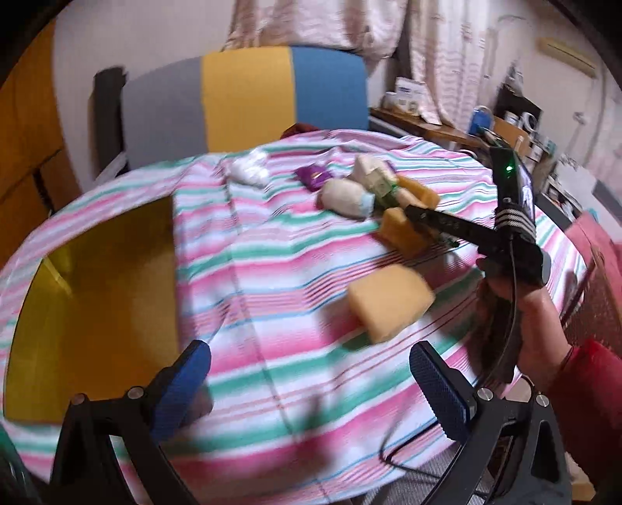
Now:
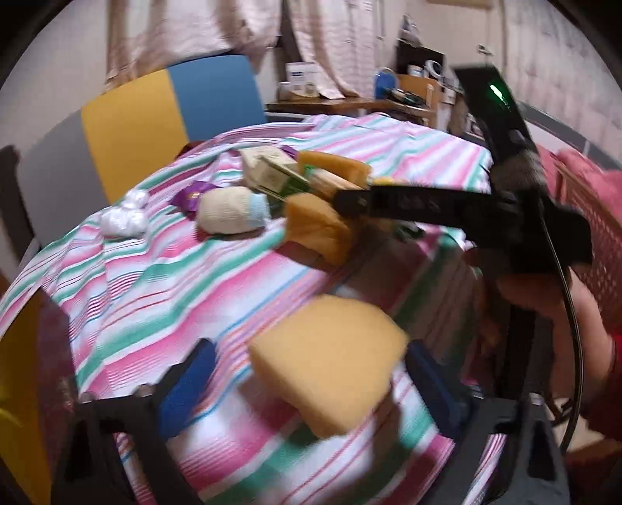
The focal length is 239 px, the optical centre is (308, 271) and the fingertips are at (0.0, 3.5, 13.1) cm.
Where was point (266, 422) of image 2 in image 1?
[343, 326]
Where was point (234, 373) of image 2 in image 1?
[332, 294]
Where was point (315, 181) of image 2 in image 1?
[396, 194]
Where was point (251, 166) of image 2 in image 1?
[368, 172]
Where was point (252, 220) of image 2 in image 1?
[361, 210]
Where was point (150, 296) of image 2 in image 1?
[279, 232]
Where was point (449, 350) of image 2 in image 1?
[461, 324]
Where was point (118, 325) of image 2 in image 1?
[251, 242]
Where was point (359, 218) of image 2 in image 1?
[428, 233]
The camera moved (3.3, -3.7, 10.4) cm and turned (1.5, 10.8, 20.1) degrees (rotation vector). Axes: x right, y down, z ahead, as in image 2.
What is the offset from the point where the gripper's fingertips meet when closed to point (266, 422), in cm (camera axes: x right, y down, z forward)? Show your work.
Same point in image 1: (343, 326)
Lens distortion: too large to triangulate
Depth ≈ 11.3 cm
Right of the camera ≈ -2.4 cm
Down from the camera ≈ 8.5 cm
From the fingertips = (right, down, depth) - fingertips = (-2.4, 8.5, 11.3) - (0.0, 3.5, 13.1) = (-2.4, 5.0, -1.8) cm
Would closing now pinch that exact spot? no
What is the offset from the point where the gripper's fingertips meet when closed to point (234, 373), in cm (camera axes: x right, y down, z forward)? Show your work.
Same point in image 1: (332, 294)
Lens distortion: too large to triangulate
Depth ≈ 13.4 cm
Right of the camera ≈ -4.6 cm
Down from the camera ≈ 6.4 cm
From the fingertips = (right, down, depth) - fingertips = (-4.6, 6.4, 13.4) - (0.0, 3.5, 13.1) = (-4.6, 2.9, 0.3) cm
Would closing now pinch that exact spot? no
